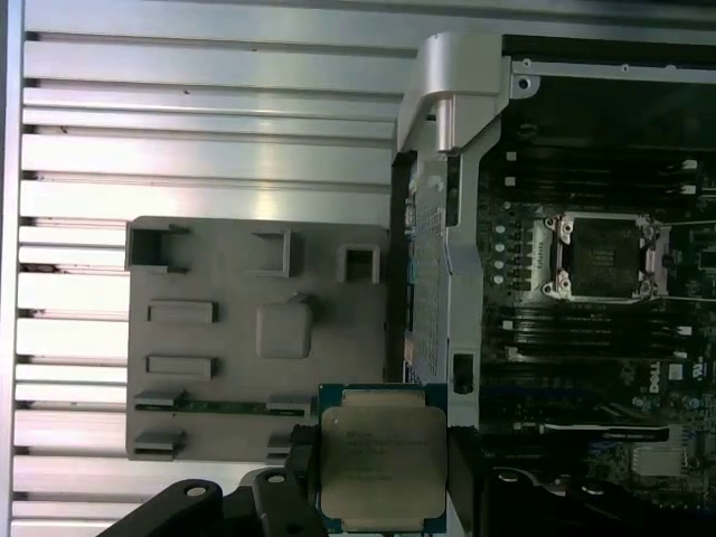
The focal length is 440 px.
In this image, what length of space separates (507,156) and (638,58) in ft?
0.45

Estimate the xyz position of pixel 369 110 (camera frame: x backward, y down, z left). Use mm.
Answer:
(-382, -142, -10)

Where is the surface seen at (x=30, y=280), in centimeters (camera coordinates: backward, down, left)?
(-37.6, 0.5, 28.2)

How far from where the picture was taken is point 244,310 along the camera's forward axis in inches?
14.76

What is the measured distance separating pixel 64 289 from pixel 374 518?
0.35 m

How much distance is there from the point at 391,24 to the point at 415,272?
8.82 inches

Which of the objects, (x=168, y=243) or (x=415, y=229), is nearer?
(x=415, y=229)

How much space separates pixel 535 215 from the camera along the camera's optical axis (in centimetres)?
37.0

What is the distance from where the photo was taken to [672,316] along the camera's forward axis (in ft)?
1.22

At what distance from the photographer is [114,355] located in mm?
380

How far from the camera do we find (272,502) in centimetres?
9.6

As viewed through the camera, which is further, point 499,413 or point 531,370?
point 531,370

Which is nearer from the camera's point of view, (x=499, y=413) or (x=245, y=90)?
(x=499, y=413)

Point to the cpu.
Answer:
[382,454]

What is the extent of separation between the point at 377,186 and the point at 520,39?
18.4 cm

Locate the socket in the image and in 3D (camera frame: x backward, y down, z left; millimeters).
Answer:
[601,256], at (-370, -15, -205)

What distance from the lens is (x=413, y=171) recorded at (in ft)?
1.14

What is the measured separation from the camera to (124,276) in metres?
0.38

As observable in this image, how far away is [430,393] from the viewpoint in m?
0.15
